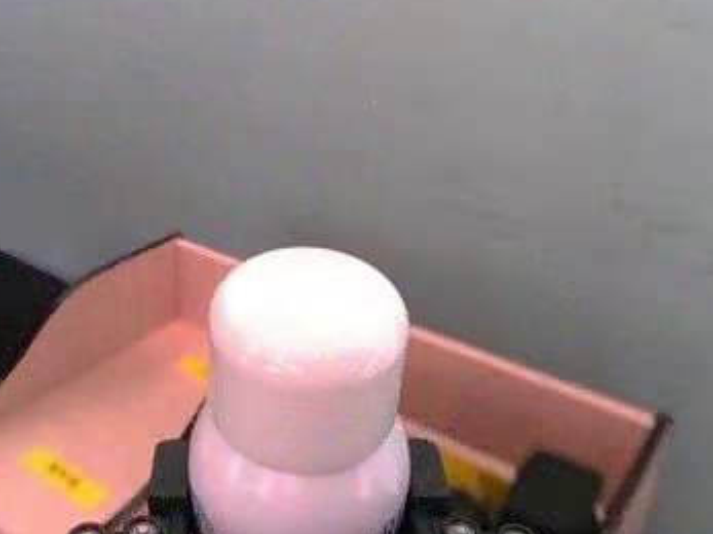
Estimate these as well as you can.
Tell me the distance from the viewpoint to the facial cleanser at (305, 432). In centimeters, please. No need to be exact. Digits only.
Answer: 13
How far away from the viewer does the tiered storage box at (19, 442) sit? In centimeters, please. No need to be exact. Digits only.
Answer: 38
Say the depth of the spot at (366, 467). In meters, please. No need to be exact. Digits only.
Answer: 0.14
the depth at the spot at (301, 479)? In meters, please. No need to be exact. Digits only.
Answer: 0.13
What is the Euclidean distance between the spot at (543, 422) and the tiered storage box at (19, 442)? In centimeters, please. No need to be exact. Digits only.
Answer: 24
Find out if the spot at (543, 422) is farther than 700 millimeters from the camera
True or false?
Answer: False
